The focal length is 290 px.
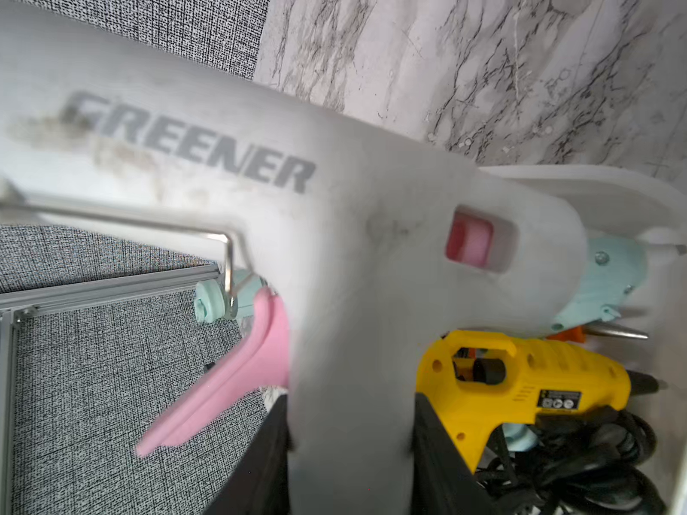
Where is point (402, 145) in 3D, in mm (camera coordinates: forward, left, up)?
(64, -13, 23)

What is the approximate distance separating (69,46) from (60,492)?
0.689m

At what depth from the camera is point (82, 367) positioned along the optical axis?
22.35 inches

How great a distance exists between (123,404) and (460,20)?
2.438 ft

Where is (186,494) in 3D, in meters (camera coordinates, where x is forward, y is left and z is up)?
(0.522, 0.274, -0.388)

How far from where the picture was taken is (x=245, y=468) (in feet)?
0.219

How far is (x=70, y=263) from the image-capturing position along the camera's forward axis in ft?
1.995

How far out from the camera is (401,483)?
0.077 metres

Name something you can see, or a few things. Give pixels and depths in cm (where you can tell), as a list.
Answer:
- pink trigger (238,380)
- yellow glue gun (528,380): 11.4 cm
- white glue gun (349,200): 6.1 cm
- mint glue gun (608,275): 13.0 cm

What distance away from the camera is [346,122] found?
0.062 meters

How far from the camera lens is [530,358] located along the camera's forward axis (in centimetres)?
11.7

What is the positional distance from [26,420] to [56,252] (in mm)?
277

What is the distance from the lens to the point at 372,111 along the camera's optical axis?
0.946 feet

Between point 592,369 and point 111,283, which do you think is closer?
point 592,369

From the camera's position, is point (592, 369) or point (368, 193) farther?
point (592, 369)

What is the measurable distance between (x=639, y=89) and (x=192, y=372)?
2.460 ft

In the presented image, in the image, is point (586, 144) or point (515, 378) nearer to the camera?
point (515, 378)

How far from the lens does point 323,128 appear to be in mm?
60
